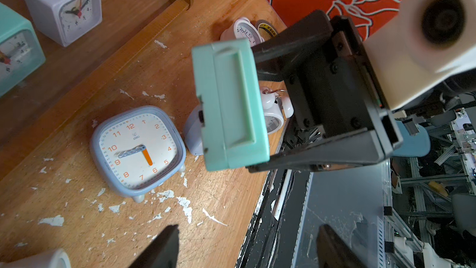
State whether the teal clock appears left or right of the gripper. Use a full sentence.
Aligning the TCP with the teal clock requires a shift to the left.
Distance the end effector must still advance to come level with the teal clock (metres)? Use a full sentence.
For the fingertips to be even with the teal clock, the arm must advance 0.121 m.
